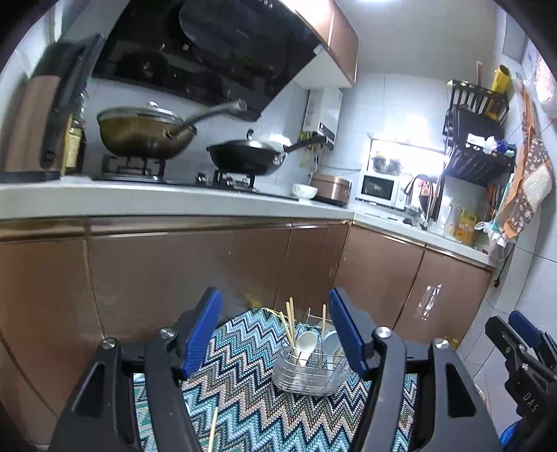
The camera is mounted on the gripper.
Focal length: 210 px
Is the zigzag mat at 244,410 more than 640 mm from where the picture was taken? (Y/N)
N

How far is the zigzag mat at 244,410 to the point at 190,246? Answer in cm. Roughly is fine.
approx. 33 cm

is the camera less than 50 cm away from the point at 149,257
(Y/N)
Y

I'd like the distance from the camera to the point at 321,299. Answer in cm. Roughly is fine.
approx. 115 cm

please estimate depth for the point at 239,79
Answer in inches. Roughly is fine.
approx. 30 in

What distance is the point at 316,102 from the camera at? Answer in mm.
approx. 1355 mm

